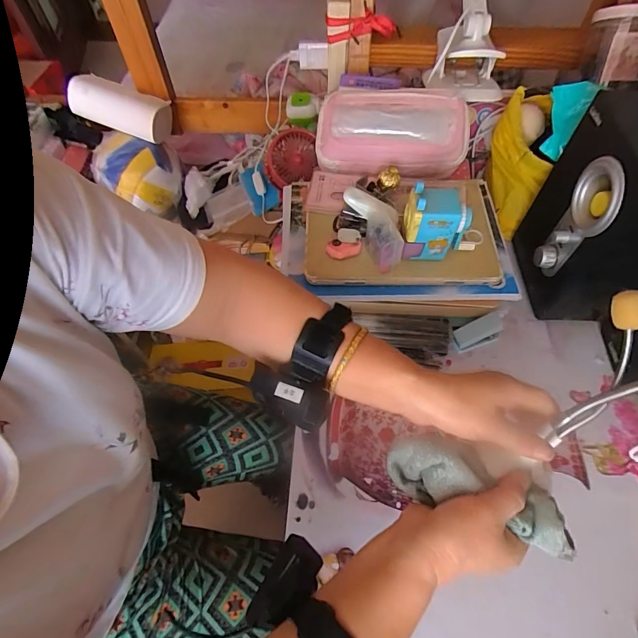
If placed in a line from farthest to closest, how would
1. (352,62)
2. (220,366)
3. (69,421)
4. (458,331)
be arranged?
1. (220,366)
2. (352,62)
3. (458,331)
4. (69,421)

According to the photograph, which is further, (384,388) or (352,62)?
(352,62)

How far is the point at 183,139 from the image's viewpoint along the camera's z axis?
43.24 inches

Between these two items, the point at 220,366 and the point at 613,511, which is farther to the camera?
the point at 220,366

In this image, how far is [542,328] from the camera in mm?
520

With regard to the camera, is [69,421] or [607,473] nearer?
[69,421]

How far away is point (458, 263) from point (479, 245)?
0.126 feet

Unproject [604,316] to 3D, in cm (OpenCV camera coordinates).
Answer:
(36.7, -0.4, 49.3)

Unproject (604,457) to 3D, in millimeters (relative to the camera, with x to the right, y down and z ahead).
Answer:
(319, 155, 428)

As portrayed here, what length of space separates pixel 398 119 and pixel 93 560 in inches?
22.52

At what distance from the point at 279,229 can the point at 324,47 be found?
0.341 m

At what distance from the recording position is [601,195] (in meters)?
0.403

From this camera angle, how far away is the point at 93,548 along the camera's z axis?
10.61 inches

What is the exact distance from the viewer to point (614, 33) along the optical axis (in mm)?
554

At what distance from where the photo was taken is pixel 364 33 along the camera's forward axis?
59.2cm

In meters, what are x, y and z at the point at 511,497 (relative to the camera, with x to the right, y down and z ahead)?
(0.147, 0.136, 0.291)

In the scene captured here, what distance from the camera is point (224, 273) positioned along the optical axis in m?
0.333

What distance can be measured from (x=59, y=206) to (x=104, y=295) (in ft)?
0.194

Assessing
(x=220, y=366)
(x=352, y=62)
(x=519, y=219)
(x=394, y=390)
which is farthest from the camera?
(x=220, y=366)

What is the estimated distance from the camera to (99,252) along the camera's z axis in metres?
0.243

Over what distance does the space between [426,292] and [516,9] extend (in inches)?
28.93

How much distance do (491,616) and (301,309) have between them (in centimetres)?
33.8

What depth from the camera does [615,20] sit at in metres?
0.537
